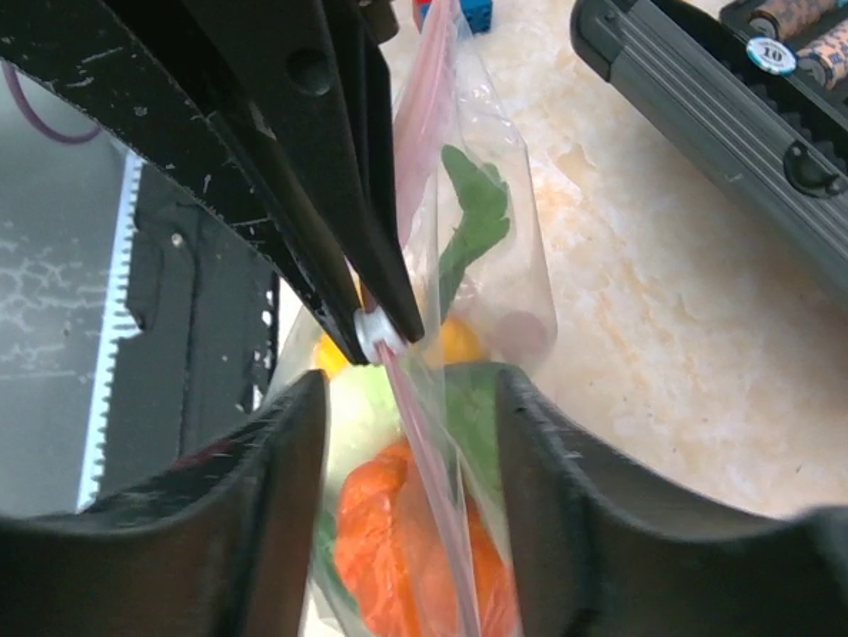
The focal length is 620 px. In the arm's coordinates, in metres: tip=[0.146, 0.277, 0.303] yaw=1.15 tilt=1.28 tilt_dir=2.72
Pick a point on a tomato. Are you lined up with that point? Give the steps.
Tomato: at (393, 521)
Spot straight below the gripper: (412, 399)
Offset right in the picture ≈ -0.007 m
Offset up in the picture ≈ -0.027 m
Picture right, in the arm's axes = (cos(yaw), sin(yaw)) = (cos(1.15), sin(1.15)) = (0.408, 0.913)
Picture up, in the arm's axes = (-sin(yaw), cos(yaw)) = (-0.913, 0.408)
Move = offset right * picture right + offset up * picture up = -0.007 * (0.408, 0.913) + (-0.027) * (-0.913, 0.408) = (0.022, -0.017) m
Goal = tip + move = (0.146, 0.277) + (0.022, -0.017) = (0.168, 0.260) m
Distance to move = sqrt(0.022^2 + (-0.017)^2) = 0.028 m
Lined up (within 0.02 m)? 0.028 >= 0.02, so no
